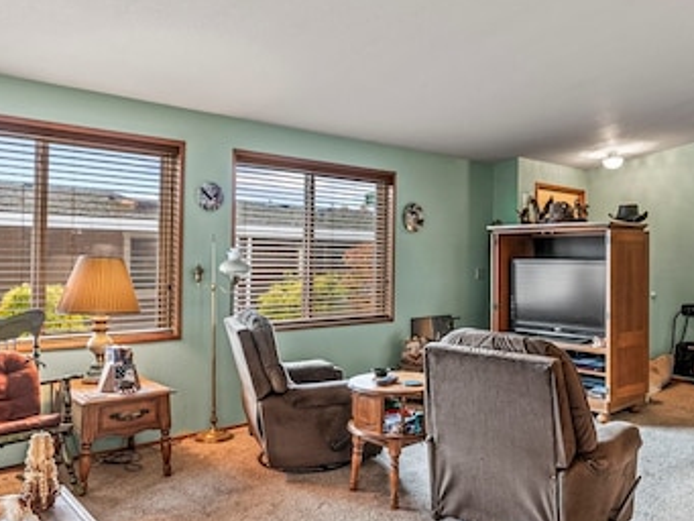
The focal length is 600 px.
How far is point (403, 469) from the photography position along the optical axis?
3738 mm

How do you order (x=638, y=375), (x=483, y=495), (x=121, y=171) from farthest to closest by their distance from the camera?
(x=638, y=375), (x=121, y=171), (x=483, y=495)

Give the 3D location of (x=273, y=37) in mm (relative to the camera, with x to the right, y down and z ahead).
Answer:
(-389, -1213, 3304)

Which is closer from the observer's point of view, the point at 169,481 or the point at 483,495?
the point at 483,495

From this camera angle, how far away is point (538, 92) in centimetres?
435

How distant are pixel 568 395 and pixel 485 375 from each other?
35 cm

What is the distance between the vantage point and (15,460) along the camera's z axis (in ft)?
12.5

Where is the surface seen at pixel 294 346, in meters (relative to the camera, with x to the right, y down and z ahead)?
(-0.43, 0.72, 5.06)

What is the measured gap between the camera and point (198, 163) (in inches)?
178

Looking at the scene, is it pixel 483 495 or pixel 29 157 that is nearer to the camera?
pixel 483 495

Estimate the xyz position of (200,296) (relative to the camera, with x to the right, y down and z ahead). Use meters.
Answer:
(-1.07, 0.26, 4.53)

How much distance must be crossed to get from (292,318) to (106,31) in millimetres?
2701

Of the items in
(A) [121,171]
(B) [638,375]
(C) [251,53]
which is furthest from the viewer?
(B) [638,375]

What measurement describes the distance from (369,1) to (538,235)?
363cm

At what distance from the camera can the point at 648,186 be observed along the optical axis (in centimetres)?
671

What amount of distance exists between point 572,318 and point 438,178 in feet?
6.36

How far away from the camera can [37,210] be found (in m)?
3.95

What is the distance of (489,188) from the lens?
21.8 ft

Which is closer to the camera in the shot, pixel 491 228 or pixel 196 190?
pixel 196 190

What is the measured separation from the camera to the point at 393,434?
3.20 m

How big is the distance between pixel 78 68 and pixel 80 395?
1899mm

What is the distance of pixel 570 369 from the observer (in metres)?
2.40

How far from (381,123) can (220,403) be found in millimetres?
2563
